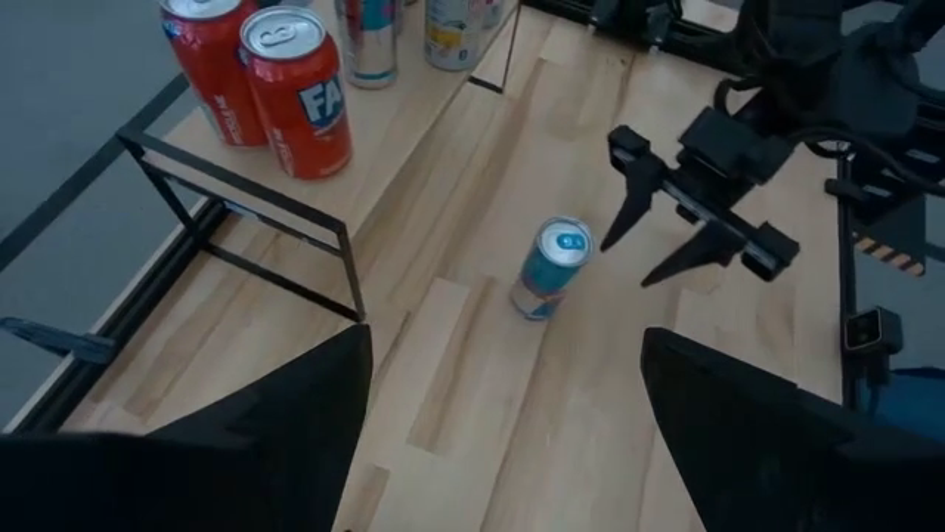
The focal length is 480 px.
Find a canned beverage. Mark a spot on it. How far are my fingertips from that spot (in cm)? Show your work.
Where the fingertips would meet: pixel (519, 354), depth ~ 11.0 cm
Canned beverage: pixel (558, 253), depth ~ 41.6 cm
Ahead = object depth - fingertip depth = 41.6 - 11.0 = 30.6 cm
Right of the fingertips ~ 6.2 cm
Down from the fingertips ~ -3.4 cm
Straight-line distance = sqrt(ahead**2 + right**2 + down**2) = sqrt(30.6**2 + 6.2**2 + (-3.4)**2) = 31.4 cm
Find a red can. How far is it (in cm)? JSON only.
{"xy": [211, 50], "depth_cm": 32.4}
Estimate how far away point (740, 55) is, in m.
0.41
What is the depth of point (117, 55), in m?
1.76
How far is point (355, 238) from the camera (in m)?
0.39
